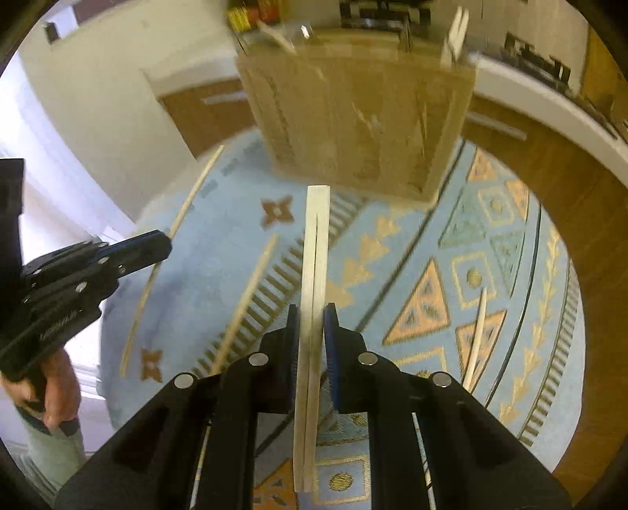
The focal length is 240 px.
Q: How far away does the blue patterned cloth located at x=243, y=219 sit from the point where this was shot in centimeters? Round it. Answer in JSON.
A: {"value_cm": 24}
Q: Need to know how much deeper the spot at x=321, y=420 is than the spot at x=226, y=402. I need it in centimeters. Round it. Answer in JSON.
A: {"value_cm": 9}
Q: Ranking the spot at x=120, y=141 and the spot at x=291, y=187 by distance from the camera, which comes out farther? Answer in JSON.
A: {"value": "spot at x=120, y=141"}
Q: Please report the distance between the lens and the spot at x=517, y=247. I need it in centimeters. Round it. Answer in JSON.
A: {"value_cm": 18}
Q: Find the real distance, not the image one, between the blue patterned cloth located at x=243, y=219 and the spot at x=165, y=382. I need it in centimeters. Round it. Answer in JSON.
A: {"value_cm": 18}
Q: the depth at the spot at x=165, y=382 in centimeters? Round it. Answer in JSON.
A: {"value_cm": 17}
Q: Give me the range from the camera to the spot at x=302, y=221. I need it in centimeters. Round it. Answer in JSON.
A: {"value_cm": 23}
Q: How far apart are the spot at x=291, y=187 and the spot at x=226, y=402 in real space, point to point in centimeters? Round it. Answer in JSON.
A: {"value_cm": 23}
